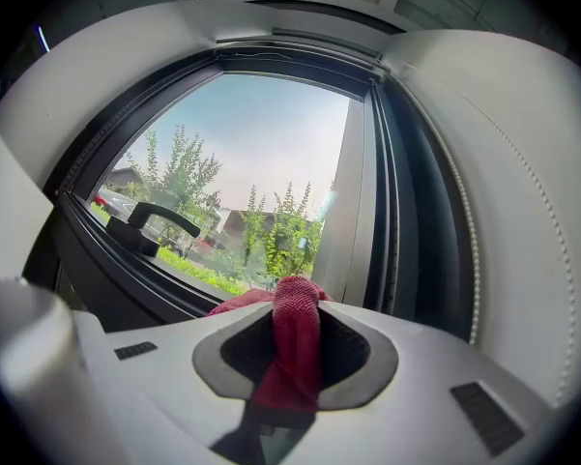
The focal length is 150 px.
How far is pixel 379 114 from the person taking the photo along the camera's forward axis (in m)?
0.245

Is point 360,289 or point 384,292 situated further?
point 360,289

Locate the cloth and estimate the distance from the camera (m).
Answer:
[296, 343], 0.075 m

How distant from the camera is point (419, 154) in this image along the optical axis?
0.155 metres

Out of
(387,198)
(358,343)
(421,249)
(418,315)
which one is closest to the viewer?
(358,343)

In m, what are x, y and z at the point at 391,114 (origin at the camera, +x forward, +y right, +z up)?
(0.217, 0.209, 0.249)

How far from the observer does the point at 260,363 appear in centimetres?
7.5

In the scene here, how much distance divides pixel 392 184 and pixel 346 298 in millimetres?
164

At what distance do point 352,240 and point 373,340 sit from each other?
0.180 m

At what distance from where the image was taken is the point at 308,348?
74 mm

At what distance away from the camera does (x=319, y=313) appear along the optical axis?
86 millimetres

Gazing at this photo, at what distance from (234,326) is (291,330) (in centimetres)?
3.2

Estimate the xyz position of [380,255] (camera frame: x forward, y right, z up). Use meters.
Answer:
(0.148, 0.102, -0.026)

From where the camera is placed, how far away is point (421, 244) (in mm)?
122

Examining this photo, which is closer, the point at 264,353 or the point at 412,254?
the point at 264,353

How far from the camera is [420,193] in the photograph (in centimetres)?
14.1

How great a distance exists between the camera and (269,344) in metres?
0.081

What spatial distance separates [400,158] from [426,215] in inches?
3.83
